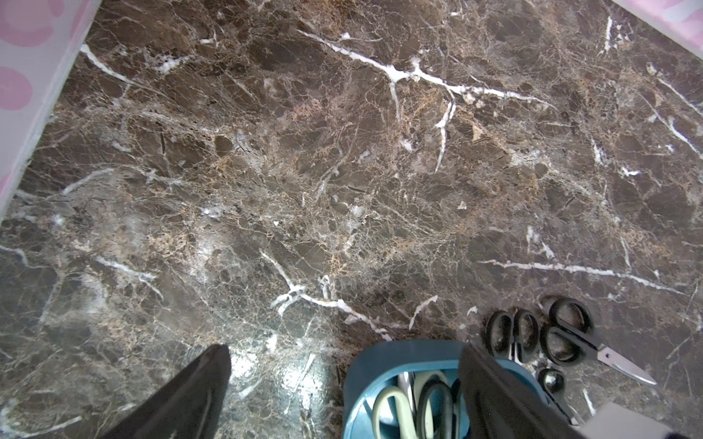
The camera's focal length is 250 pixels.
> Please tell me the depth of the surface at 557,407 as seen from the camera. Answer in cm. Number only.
26.3
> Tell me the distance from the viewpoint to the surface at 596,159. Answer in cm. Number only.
28.3
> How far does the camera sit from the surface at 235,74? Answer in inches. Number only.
8.8
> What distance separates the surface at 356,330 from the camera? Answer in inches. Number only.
9.2
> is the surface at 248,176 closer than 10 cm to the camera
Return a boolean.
False
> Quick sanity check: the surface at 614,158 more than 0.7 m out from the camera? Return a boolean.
False
